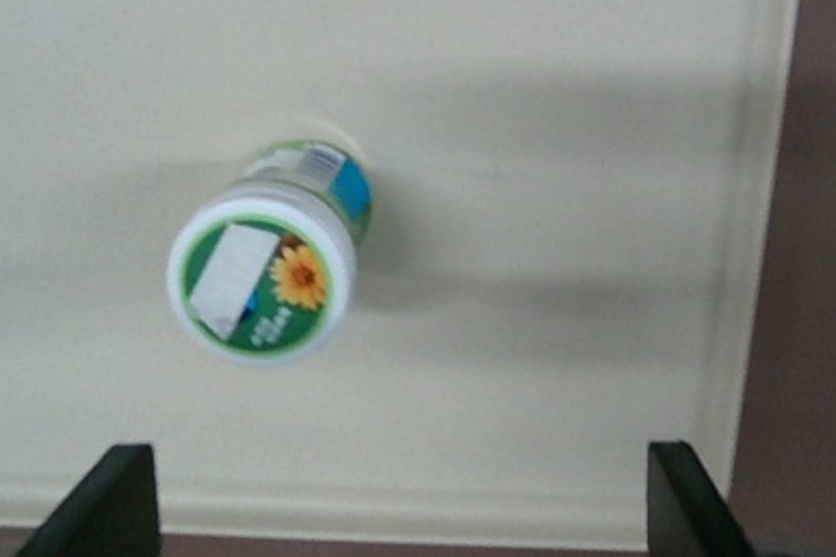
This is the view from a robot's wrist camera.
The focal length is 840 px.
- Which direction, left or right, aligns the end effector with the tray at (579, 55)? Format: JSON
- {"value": "right"}
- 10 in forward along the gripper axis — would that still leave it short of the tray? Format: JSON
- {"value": false}
